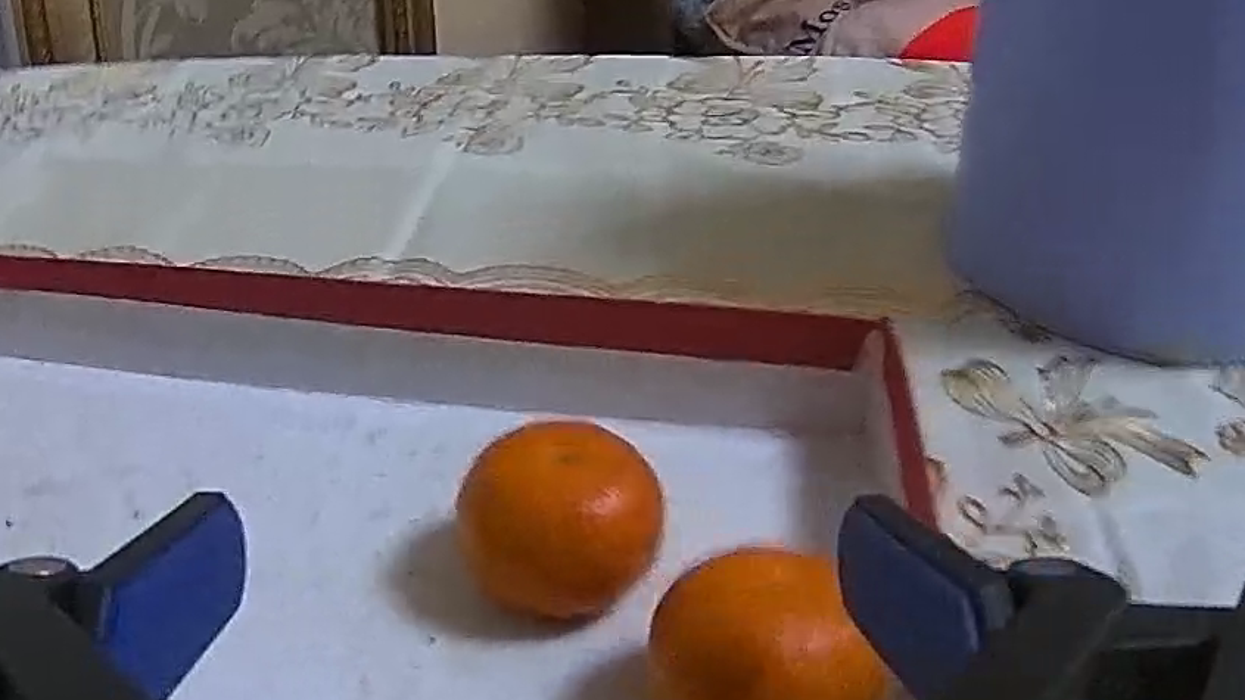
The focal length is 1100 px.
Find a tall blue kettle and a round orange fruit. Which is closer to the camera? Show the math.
Tall blue kettle: pixel (1180, 102), depth ~ 28.2 cm
Round orange fruit: pixel (559, 507), depth ~ 21.2 cm
Compare the depths: 21.2 < 28.2
Answer: round orange fruit
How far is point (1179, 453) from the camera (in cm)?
25.9
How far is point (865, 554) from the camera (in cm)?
12.2
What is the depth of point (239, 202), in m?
0.43
